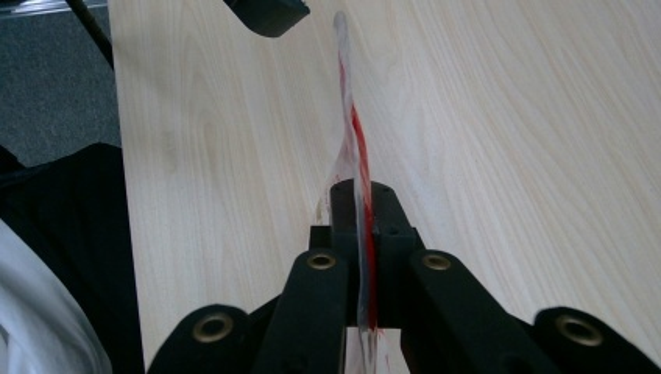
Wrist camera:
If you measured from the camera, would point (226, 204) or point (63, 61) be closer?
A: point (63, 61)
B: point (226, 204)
B
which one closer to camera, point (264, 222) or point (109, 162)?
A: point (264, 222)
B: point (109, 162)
A
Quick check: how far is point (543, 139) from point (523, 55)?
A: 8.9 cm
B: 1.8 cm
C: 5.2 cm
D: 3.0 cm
A
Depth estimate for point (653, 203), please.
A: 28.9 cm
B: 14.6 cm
A
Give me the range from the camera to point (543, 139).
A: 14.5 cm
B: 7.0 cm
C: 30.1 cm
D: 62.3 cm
C
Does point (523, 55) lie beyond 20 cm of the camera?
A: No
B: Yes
B
